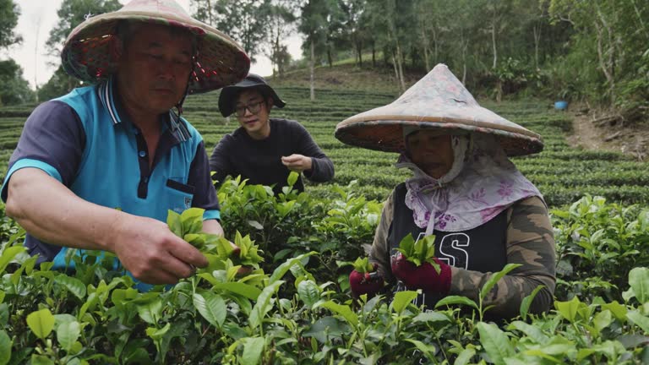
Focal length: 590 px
Next: the patterned conical hat near x=433, y=113 or the black bucket hat near x=241, y=87, which is closer to the camera?
Answer: The patterned conical hat is nearer the lens.
How long is the patterned conical hat near x=433, y=113?
Answer: Around 0.53 m long.
Can you estimate how far the black bucket hat near x=241, y=87 is from the patterned conical hat near x=433, y=113?
Answer: ~1.07 m
